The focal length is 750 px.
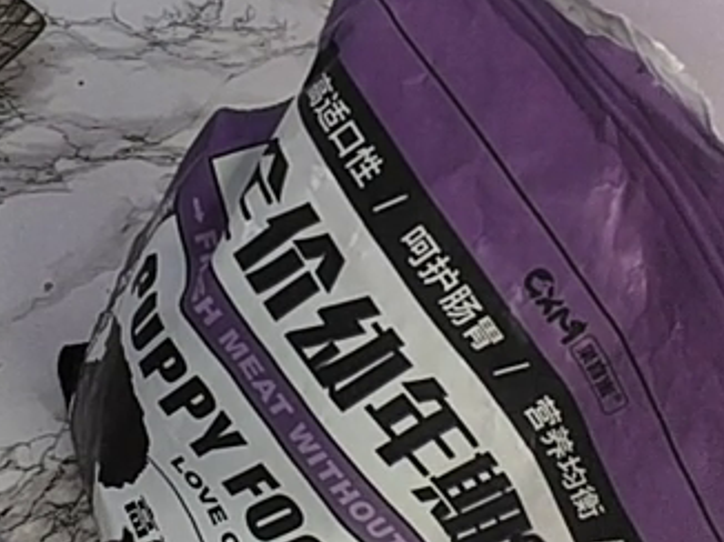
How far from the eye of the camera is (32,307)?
0.375 m

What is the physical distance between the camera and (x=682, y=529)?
163mm

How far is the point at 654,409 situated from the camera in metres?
0.167

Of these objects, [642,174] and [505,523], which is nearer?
[642,174]

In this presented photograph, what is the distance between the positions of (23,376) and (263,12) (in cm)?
35.8

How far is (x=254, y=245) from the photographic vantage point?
0.204 meters

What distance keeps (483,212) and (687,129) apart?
0.053 metres

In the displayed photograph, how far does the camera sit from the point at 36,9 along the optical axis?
17.13 inches

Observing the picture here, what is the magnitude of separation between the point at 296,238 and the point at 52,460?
0.727 feet

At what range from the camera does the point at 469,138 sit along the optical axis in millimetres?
182

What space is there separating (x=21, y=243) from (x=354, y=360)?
0.270 metres

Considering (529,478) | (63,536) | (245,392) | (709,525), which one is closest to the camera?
(709,525)

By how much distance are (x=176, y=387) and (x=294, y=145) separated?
83 mm

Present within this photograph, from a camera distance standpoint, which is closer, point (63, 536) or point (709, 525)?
point (709, 525)

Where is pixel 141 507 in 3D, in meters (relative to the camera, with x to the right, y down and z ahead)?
(-0.077, 0.085, 0.250)

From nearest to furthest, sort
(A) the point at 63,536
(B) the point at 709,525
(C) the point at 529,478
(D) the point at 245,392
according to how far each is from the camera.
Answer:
(B) the point at 709,525, (C) the point at 529,478, (D) the point at 245,392, (A) the point at 63,536

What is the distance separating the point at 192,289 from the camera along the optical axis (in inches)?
8.43

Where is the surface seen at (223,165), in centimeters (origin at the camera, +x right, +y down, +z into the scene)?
(-4.2, -3.2, 22.2)

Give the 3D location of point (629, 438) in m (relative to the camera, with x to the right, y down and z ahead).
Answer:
(0.065, 0.041, 0.172)

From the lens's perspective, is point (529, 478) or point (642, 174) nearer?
point (642, 174)

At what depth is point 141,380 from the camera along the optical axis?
0.233 m

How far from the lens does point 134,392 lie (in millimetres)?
236

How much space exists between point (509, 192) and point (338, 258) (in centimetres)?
4.7
